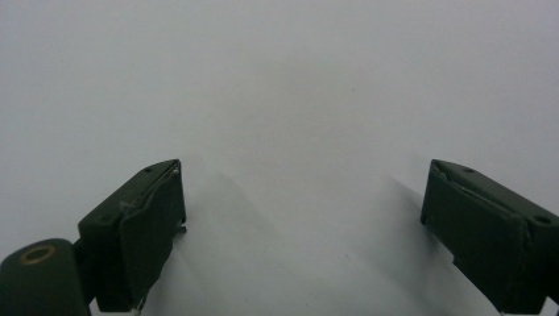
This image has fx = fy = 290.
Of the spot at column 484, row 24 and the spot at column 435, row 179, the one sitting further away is the spot at column 484, row 24.
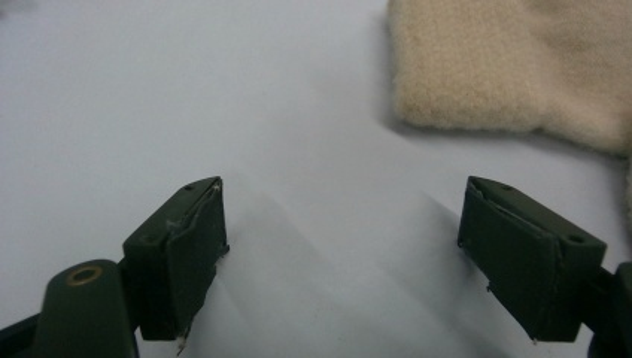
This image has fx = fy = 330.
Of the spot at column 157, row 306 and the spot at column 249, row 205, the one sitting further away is the spot at column 249, row 205.
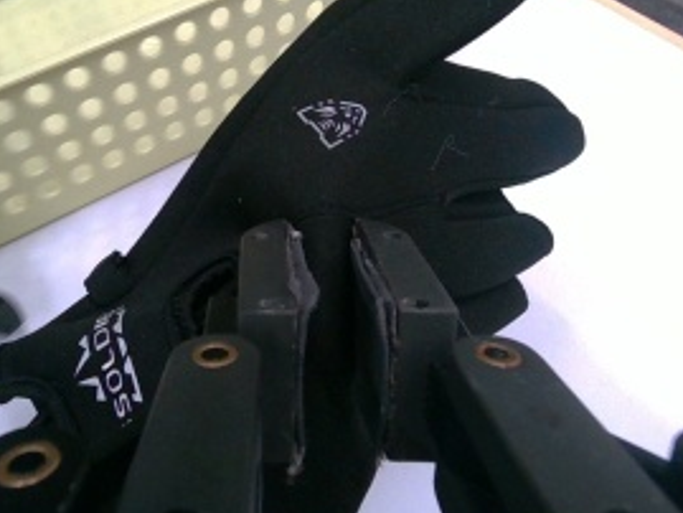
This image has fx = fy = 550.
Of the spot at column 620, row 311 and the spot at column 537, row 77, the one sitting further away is the spot at column 537, row 77.
